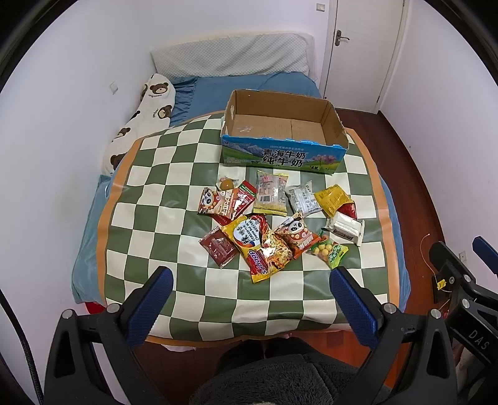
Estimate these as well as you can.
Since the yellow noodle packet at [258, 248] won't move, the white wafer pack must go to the left in the image to meet it.
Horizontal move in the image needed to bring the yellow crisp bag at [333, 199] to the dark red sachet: left.
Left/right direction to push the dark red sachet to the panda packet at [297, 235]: right.
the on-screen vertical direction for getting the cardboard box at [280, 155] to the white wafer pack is down
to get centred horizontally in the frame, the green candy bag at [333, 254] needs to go left.
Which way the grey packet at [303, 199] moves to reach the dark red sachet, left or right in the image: left.
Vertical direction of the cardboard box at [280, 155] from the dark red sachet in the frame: up
